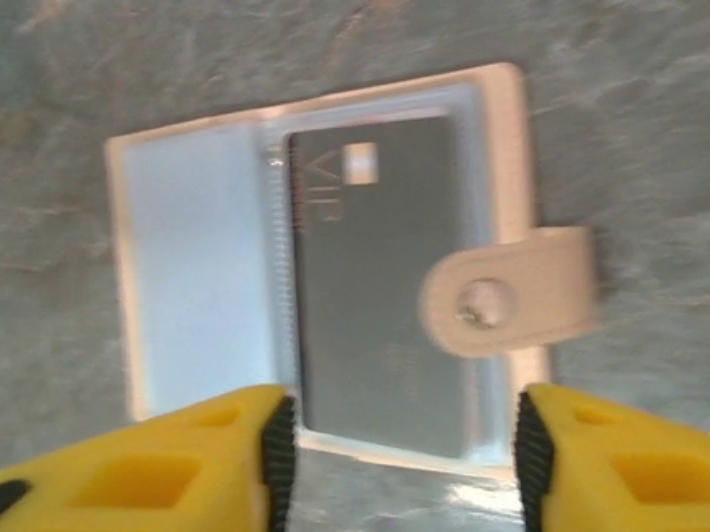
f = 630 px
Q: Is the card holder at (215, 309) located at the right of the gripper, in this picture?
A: no
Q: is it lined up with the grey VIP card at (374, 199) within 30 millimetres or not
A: yes
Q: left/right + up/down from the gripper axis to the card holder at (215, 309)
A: 2.4 inches left, 2.2 inches down
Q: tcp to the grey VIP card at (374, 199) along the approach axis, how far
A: 3.2 inches
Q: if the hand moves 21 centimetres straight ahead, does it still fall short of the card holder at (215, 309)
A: no
